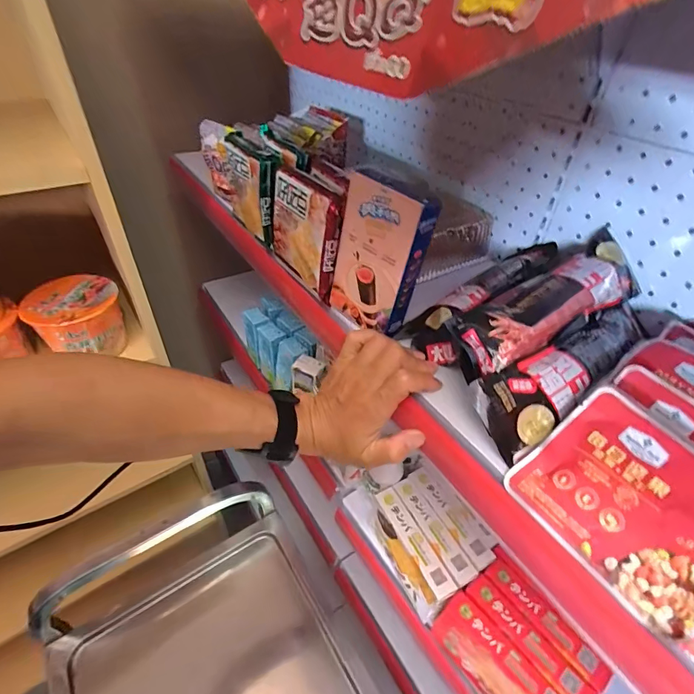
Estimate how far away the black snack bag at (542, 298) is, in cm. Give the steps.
Edges: (457, 353), (626, 257)
True size ≈ 18.8 cm
Apparent size = sqrt((626 - 457)^2 + (353 - 257)^2) = 194 px
Focal length ≈ 400 px
Depth = focal length * true size / apparent size = 400 * 18.8 / 194 = 38.8 cm
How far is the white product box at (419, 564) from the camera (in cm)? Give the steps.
Edges: (373, 496), (440, 608)
True size ≈ 17.5 cm
Apparent size = sqrt((440 - 373)^2 + (608 - 496)^2) = 131 px
Depth = focal length * true size / apparent size = 400 * 17.5 / 131 = 53.4 cm
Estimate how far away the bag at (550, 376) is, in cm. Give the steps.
Edges: (486, 428), (644, 337)
True size ≈ 17.3 cm
Apparent size = sqrt((644 - 486)^2 + (428 - 337)^2) = 182 px
Depth = focal length * true size / apparent size = 400 * 17.3 / 182 = 38.0 cm
